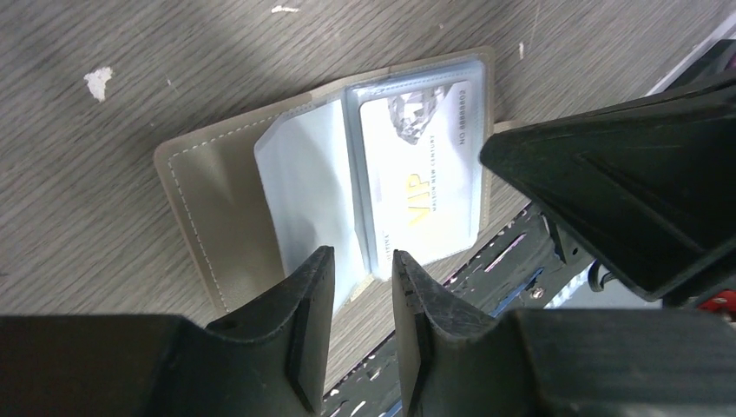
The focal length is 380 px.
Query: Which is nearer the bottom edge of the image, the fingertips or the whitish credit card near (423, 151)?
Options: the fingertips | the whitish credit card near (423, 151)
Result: the fingertips
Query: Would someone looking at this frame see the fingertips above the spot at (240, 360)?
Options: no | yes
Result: yes
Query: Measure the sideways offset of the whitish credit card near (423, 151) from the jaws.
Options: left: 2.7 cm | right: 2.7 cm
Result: right: 2.7 cm
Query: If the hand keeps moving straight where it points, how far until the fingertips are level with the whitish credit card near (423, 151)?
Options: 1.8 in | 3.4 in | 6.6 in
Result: 1.8 in
